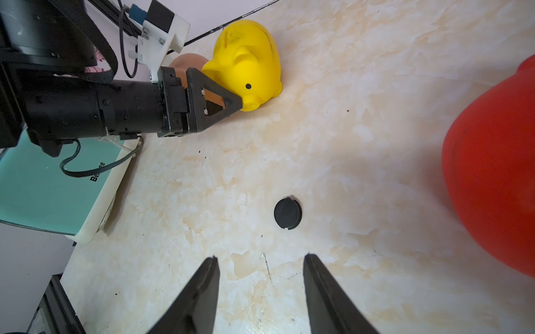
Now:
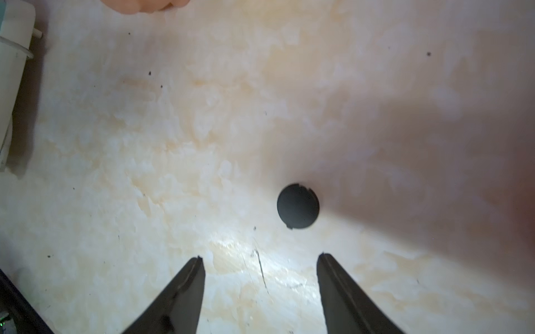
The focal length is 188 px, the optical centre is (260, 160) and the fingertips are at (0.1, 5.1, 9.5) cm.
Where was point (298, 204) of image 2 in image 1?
[288, 210]
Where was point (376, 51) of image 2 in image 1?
[321, 115]
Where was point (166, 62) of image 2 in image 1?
[208, 143]
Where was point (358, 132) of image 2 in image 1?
[318, 158]
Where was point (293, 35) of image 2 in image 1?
[276, 116]
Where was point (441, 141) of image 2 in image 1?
[366, 154]
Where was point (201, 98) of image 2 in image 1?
[227, 159]
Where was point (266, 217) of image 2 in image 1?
[268, 226]
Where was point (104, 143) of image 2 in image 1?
[168, 199]
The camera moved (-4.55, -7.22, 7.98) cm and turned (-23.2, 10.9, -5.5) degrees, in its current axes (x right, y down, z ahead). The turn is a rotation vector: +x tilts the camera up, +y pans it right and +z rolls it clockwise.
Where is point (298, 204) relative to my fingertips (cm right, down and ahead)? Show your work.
Match in image 1: (288, 210)
Lens distortion: small
Without the rotation = (288, 210) rotated by (23.2, -10.9, 5.5) degrees = (250, 133)
Disparity in y = 133 - 204 = -71 px
Pixels from centre = 133 - 160 = -27 px
Depth = (focal length · move down - pixels from centre · move ahead) / disparity = (188 · (-7.22) - (-27) · 7.98) / (-71) = (-1357.36 - (-215.46)) / (-71) = -1141.9 / (-71) = 16.1 cm
Right of the camera ≈ 3.3 cm
Down from the camera ≈ 3.5 cm
Offset = (right, down, depth) - fingertips = (3.3, 3.5, 16.1) - (0.1, 5.1, 9.5) = (3.2, -1.6, 6.6) cm
Between the fingers? no
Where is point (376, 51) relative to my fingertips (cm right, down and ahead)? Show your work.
Match in image 1: (321, 115)
Lens distortion: small
Without the rotation = (321, 115) rotated by (23.2, -10.9, 5.5) degrees = (299, 31)
Disparity in x = 299 - 376 = -77 px
Pixels from centre = 299 - 260 = 39 px
Depth = (focal length · move right - pixels from centre · move ahead) / disparity = (188 · (-4.55) - 39 · 7.98) / (-77) = (-855.4 - 311.22) / (-77) = -1166.62 / (-77) = 15.2 cm
Right of the camera ≈ 9.4 cm
Down from the camera ≈ -8.3 cm
Offset = (right, down, depth) - fingertips = (9.4, -8.3, 15.2) - (0.1, 5.1, 9.5) = (9.3, -13.4, 5.7) cm
Between the fingers? no
